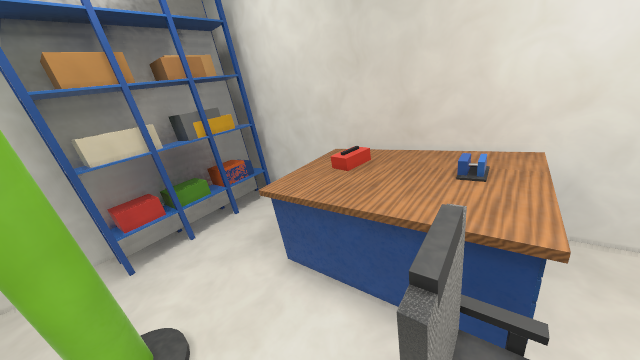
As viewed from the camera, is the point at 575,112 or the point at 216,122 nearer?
the point at 575,112

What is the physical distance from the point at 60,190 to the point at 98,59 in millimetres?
1597

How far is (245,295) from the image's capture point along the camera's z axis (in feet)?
6.974

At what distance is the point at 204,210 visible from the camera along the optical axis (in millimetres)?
3735

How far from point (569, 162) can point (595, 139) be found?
0.707 feet

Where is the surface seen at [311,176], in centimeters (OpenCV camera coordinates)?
(-8.4, -3.4, 228.1)

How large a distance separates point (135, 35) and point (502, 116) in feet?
13.535

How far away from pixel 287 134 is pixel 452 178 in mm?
2580

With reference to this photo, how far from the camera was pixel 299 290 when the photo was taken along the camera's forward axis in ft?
6.793

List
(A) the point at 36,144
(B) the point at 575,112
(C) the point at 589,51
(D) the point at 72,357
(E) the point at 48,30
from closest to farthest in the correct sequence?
1. (D) the point at 72,357
2. (C) the point at 589,51
3. (B) the point at 575,112
4. (E) the point at 48,30
5. (A) the point at 36,144

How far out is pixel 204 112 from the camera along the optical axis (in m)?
3.170

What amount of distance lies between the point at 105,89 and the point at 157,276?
2099 mm

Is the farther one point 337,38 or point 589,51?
point 337,38

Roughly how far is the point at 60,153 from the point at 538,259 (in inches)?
144.60

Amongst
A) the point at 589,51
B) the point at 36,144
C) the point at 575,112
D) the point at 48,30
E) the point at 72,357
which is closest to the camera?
the point at 72,357

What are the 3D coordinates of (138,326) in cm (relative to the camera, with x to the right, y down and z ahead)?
(-157.4, 127.1, 201.3)

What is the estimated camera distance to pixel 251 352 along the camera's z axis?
1635 mm

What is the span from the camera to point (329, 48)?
2705 mm

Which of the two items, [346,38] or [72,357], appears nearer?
[72,357]

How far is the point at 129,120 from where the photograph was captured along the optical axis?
2.888m

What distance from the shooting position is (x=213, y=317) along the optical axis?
1.964 meters

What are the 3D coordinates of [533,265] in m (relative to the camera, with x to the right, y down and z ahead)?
(1.006, 0.403, 1.093)

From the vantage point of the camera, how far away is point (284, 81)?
3304 millimetres
